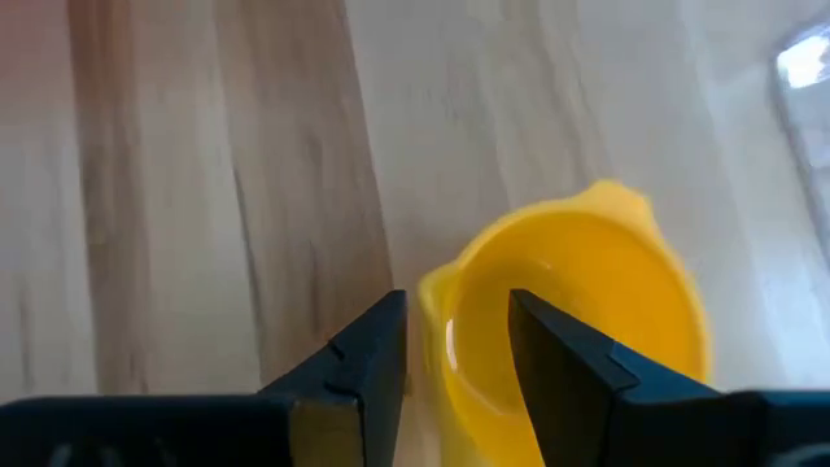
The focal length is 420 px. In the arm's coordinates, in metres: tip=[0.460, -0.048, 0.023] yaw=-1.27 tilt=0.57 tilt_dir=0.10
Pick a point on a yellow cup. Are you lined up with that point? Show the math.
Yellow cup: pixel (577, 248)
Where the gripper would land: (446, 308)
Offset right in the picture ≈ 0.036 m
Offset up in the picture ≈ 0.017 m
Picture right, in the arm's axes = (cos(yaw), sin(yaw)) = (cos(-1.27), sin(-1.27)) = (0.296, -0.955)
Picture up, in the arm's axes = (-sin(yaw), cos(yaw)) = (0.955, 0.296)
Move = offset right · picture right + offset up · picture up = 0.036 · (0.296, -0.955) + 0.017 · (0.955, 0.296) = (0.027, -0.029) m
Goal = tip + move = (0.460, -0.048) + (0.027, -0.029) = (0.487, -0.077) m
Length of the move = √(0.027² + (-0.029)²) = 0.040 m
Lined up (within 0.02 m)? 0.040 ≥ 0.02, so no
